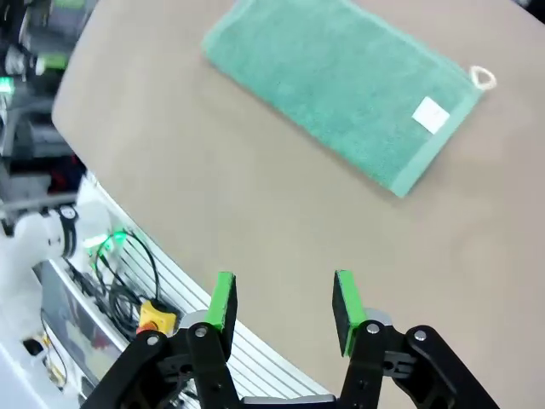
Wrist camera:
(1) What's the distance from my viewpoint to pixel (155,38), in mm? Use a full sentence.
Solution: Pixel (155,38) is at a depth of 454 millimetres.
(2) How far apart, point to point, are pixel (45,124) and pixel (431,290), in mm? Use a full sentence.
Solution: The vector from pixel (45,124) to pixel (431,290) has a length of 1961 millimetres.
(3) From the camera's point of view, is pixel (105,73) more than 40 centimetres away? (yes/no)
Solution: yes
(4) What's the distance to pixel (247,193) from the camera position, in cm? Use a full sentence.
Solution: Relative to the camera, pixel (247,193) sits at a depth of 41.2 centimetres.
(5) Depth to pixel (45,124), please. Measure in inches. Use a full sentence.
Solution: The estimated depth of pixel (45,124) from the camera is 55.5 inches.
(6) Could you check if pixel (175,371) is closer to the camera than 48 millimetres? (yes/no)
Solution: no
